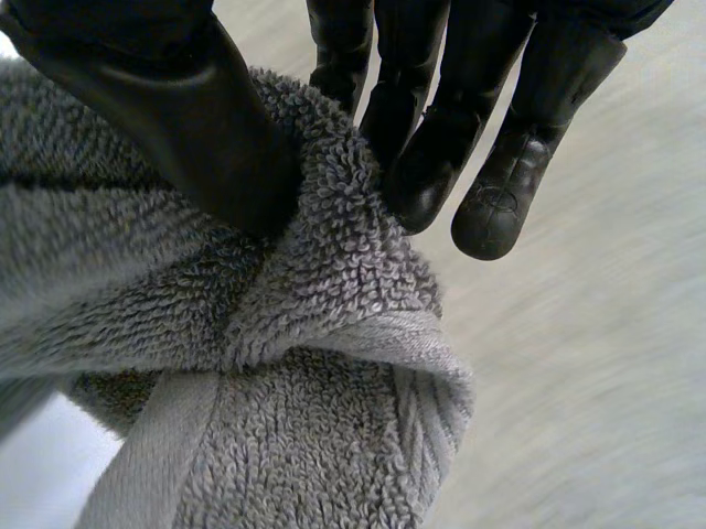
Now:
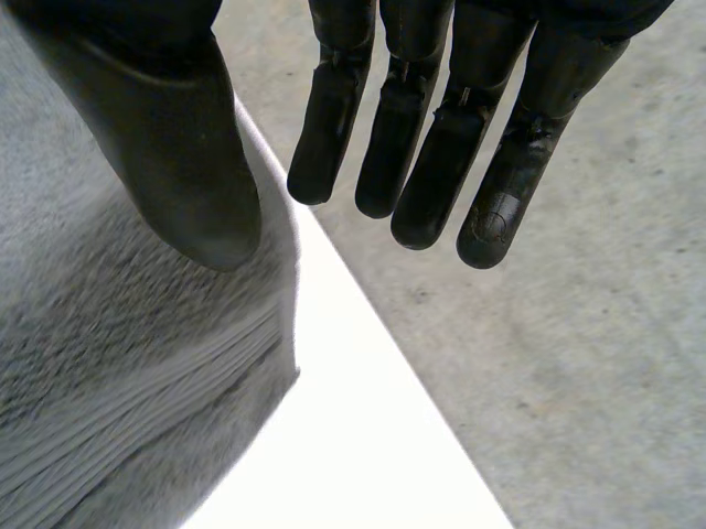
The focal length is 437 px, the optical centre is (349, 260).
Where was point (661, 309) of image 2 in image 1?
[493, 308]
